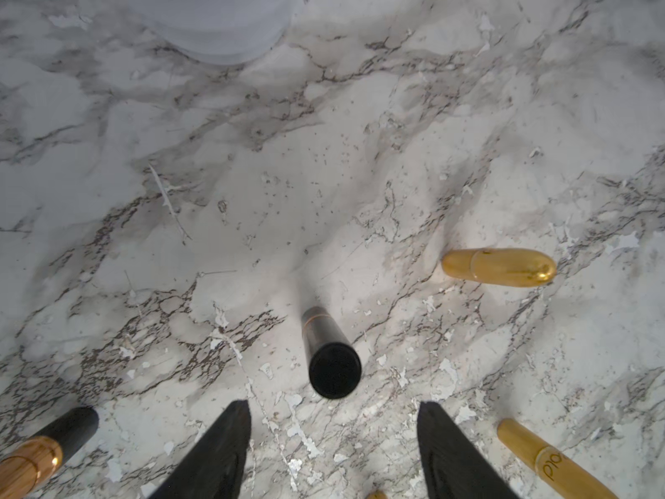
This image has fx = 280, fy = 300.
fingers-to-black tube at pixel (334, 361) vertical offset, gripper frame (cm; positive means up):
1
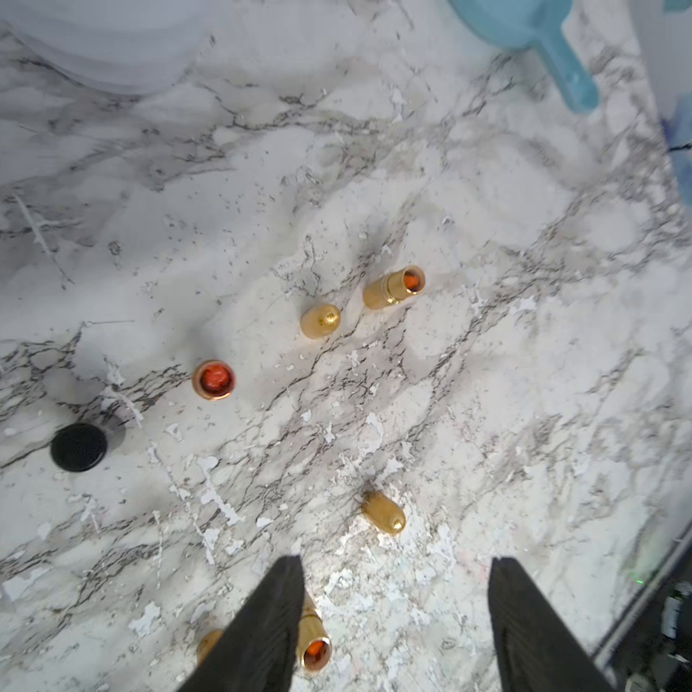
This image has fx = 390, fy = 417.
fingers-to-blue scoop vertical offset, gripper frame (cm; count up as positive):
17
